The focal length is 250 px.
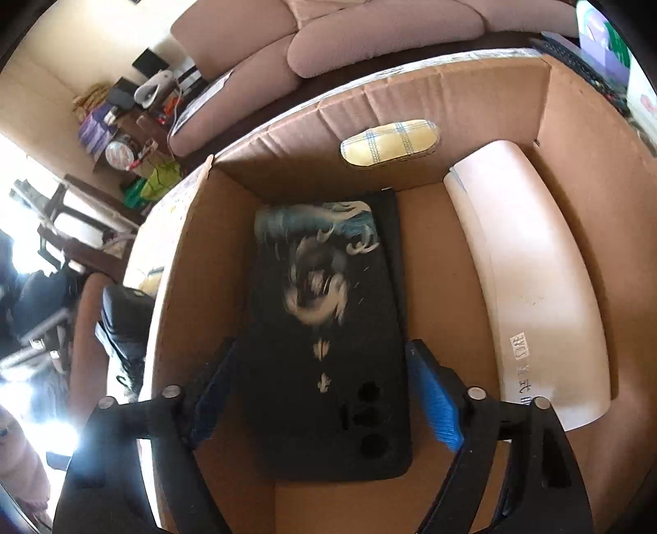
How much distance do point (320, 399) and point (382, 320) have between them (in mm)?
52

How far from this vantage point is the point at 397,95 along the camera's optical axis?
0.321ft

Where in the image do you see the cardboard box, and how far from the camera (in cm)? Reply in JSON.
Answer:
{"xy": [452, 95], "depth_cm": 9.1}

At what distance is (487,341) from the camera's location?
4.37 inches

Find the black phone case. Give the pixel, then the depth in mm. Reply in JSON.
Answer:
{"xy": [329, 337], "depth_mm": 132}

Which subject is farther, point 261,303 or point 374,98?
point 261,303

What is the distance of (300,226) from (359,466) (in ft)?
0.47

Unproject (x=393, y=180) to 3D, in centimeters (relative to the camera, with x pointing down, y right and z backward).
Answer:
(-6.2, 4.8, -15.8)

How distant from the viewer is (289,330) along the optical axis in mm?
137

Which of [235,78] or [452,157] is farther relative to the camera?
[235,78]

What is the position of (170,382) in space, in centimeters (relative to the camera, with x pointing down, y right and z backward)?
(5.4, -7.4, -9.9)

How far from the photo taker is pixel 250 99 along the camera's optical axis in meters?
0.65

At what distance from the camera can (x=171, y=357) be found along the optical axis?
0.10m

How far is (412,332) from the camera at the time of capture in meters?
0.14

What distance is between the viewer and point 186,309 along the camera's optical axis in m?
0.12

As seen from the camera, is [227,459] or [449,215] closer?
[227,459]

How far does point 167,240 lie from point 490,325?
41.6 centimetres

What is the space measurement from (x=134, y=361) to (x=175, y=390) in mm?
213

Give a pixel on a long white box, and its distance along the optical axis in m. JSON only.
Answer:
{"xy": [530, 296], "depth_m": 0.088}

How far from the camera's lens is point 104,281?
669 millimetres
